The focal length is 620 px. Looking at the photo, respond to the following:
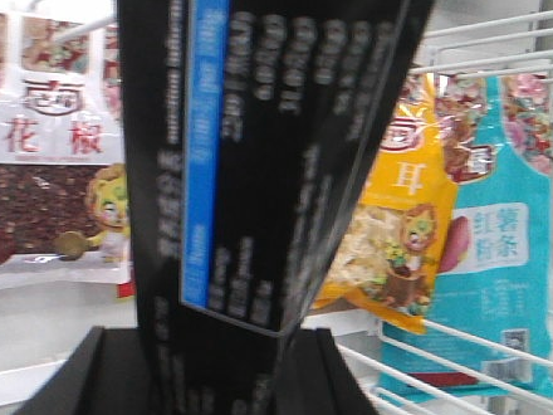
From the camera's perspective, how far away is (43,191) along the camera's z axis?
42.3 centimetres

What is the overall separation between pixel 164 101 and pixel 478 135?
691 millimetres

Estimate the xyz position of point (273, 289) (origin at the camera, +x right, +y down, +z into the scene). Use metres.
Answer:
(0.000, 0.009, 0.071)

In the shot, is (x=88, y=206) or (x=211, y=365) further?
(x=88, y=206)

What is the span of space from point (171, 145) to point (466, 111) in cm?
66.2

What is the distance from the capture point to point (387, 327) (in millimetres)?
741

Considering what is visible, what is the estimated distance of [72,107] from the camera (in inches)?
16.85

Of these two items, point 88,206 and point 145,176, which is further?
point 88,206

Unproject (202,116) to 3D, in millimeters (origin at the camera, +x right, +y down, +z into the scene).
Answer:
(-7, -9, 61)

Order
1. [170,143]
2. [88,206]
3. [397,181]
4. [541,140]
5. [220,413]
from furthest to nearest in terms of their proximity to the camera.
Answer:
[541,140]
[397,181]
[88,206]
[220,413]
[170,143]

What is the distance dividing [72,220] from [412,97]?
0.387 meters

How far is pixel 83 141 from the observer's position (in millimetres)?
433

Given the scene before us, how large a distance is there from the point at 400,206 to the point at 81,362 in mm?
588

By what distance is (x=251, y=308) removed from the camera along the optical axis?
7.4 centimetres

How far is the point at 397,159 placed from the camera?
25.65 inches

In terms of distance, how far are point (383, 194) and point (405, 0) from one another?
60.2 centimetres

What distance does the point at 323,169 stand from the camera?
0.208 feet

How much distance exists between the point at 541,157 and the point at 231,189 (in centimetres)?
71.6

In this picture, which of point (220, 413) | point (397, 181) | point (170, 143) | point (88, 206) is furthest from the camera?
point (397, 181)

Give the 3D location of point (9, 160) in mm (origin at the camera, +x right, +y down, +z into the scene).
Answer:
(-182, -32, 409)

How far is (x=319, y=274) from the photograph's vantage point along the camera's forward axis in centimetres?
7.7

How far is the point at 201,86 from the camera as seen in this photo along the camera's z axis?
60mm

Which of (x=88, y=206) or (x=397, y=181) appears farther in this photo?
(x=397, y=181)
